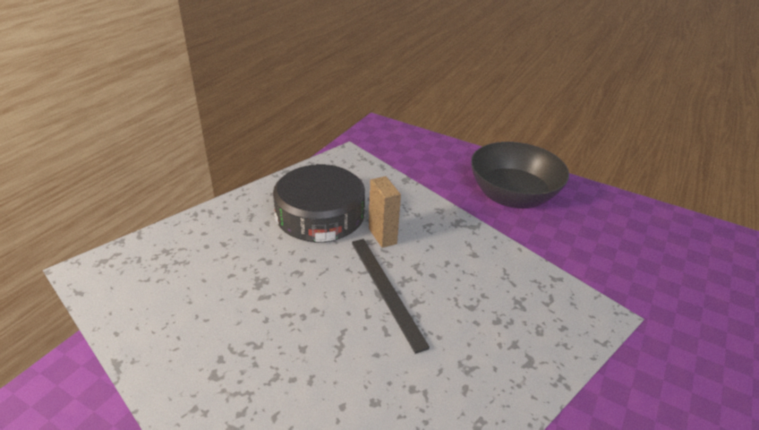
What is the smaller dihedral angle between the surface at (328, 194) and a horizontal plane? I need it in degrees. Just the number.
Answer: 0
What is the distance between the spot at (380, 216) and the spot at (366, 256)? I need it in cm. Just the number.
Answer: 3.7
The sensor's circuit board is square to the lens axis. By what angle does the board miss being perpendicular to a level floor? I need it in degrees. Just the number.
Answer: 38
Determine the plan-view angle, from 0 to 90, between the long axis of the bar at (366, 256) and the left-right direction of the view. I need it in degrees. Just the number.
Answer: 67
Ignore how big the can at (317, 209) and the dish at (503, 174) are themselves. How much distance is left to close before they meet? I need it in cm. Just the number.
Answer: 11.5
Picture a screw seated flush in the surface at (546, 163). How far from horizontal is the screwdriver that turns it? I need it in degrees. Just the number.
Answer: 25
